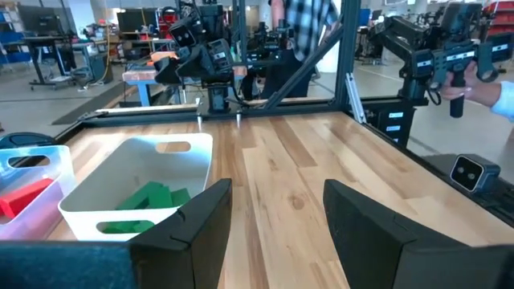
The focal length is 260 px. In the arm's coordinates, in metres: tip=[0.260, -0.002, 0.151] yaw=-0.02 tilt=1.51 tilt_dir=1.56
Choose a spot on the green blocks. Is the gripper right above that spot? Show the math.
Green blocks: pixel (148, 199)
Where the gripper would land: below the picture
Gap right in the picture ≈ -0.178 m
Gap up in the picture ≈ 0.223 m
Picture right, in the arm's axes = (cos(yaw), sin(yaw)) = (cos(-0.02), sin(-0.02)) = (1.000, -0.020)
Picture up, in the arm's axes = (-sin(yaw), cos(yaw)) = (0.020, 1.000)
Move = gap right * picture right + gap up * picture up = -0.178 * (1.000, -0.020) + 0.223 * (0.020, 1.000) = (-0.174, 0.227) m
Goal = tip + move = (0.260, -0.002) + (-0.174, 0.227) = (0.086, 0.225) m
Length of the move = sqrt((-0.174)^2 + 0.227^2) = 0.286 m
Lined up (within 0.02 m)? 0.286 >= 0.02, so no
